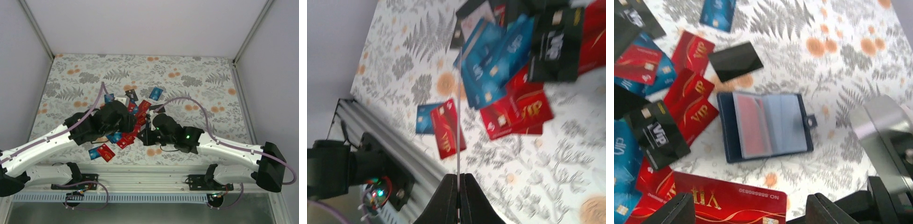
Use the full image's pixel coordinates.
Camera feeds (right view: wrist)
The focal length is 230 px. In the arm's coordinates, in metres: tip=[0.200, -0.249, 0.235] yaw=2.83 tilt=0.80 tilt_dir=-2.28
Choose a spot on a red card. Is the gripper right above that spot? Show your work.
Red card: at (733, 205)
Going straight down, the gripper lands at: (711, 198)
Error right in the picture ≈ 0.014 m
Error up in the picture ≈ -0.005 m
Picture right, in the arm's axes = (cos(yaw), sin(yaw)) = (cos(2.83), sin(2.83)) = (-0.952, 0.307)
Picture up, in the arm's axes = (-sin(yaw), cos(yaw)) = (-0.307, -0.952)
Move = error right × picture right + error up × picture up = 0.014 × (-0.952, 0.307) + (-0.005) × (-0.307, -0.952) = (-0.012, 0.009) m
Goal = tip + move = (0.200, -0.249) + (-0.012, 0.009) = (0.188, -0.240) m
Length of the move = √((-0.012)² + 0.009²) = 0.015 m
Lined up (within 0.02 m)? 0.015 < 0.02, so yes
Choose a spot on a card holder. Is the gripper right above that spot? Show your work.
Card holder: at (766, 124)
Going straight down, the gripper lands at: (711, 198)
Error right in the picture ≈ 0.110 m
Error up in the picture ≈ 0.102 m
Picture right, in the arm's axes = (cos(yaw), sin(yaw)) = (cos(2.83), sin(2.83)) = (-0.952, 0.307)
Picture up, in the arm's axes = (-sin(yaw), cos(yaw)) = (-0.307, -0.952)
Move = error right × picture right + error up × picture up = 0.110 × (-0.952, 0.307) + 0.102 × (-0.307, -0.952) = (-0.136, -0.063) m
Goal = tip + move = (0.200, -0.249) + (-0.136, -0.063) = (0.064, -0.312) m
Length of the move = √((-0.136)² + (-0.063)²) = 0.150 m
Lined up (within 0.02 m)? 0.150 ≥ 0.02, so no
